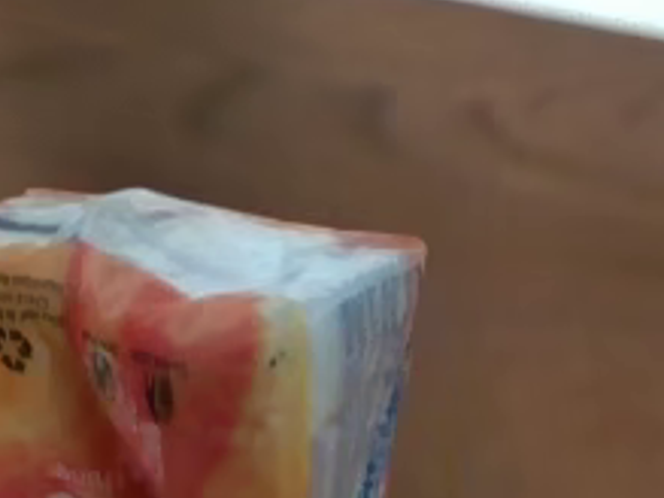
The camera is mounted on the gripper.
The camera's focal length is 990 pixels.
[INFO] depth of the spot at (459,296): 52.8 centimetres
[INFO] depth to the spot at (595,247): 57.8 centimetres
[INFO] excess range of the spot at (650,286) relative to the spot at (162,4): 8.4 centimetres
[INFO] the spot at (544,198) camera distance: 57.2 centimetres
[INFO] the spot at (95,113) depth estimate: 46.8 centimetres
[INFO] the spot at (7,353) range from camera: 9.8 centimetres
